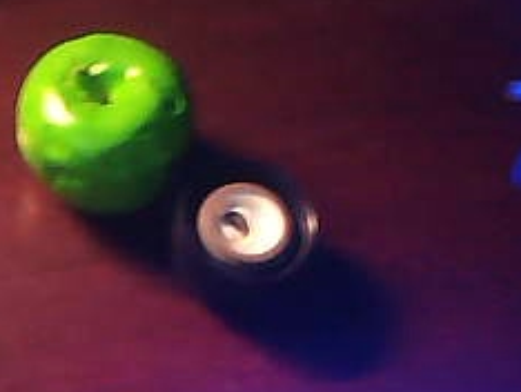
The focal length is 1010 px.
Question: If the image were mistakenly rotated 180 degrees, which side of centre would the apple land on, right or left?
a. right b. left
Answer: a

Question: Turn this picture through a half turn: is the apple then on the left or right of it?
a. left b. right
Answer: b

